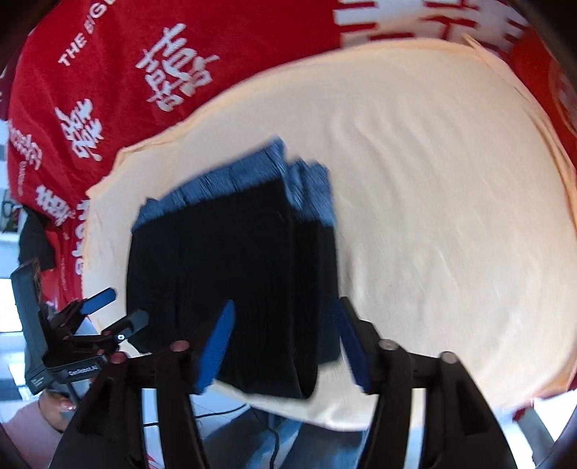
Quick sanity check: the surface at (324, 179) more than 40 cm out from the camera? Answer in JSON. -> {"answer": false}
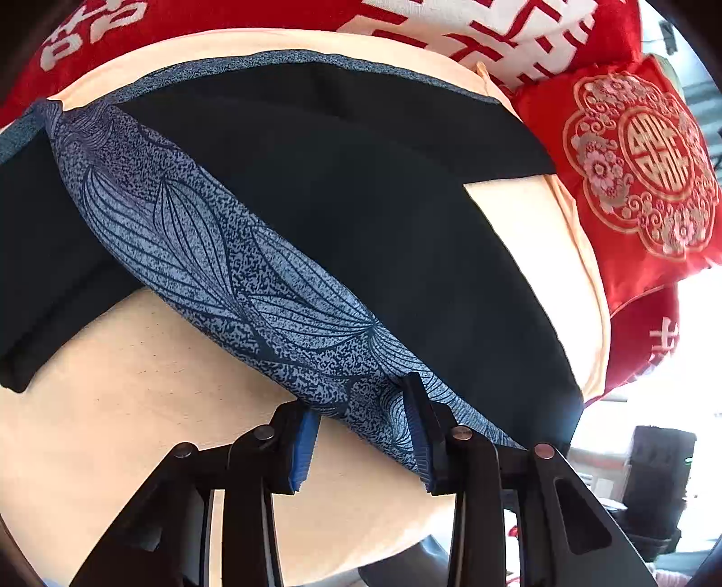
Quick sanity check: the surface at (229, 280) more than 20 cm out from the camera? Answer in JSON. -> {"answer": false}
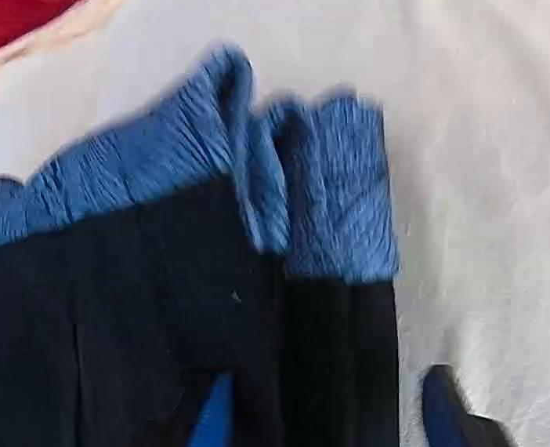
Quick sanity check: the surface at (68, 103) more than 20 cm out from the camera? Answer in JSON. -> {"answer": true}
